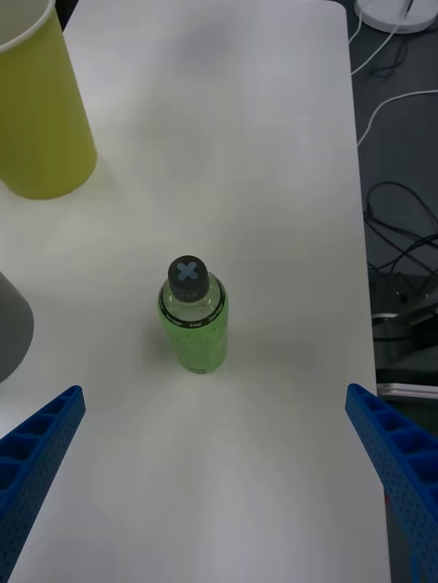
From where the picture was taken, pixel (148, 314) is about 47.7 cm away.
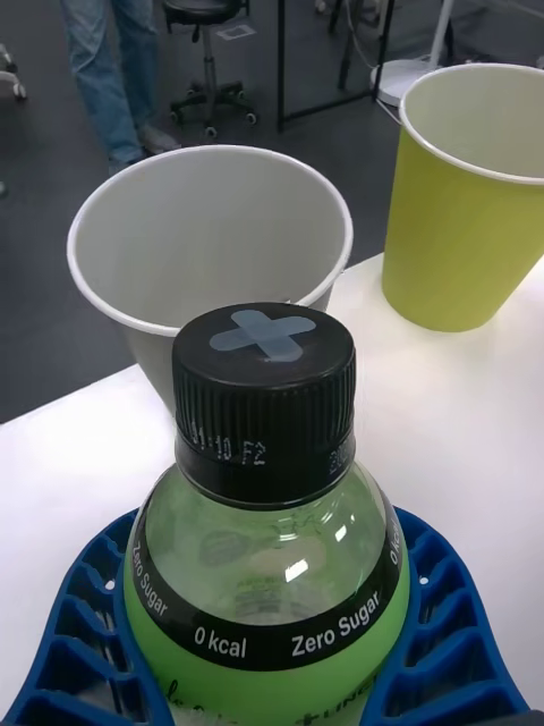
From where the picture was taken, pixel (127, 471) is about 46.1 cm away.
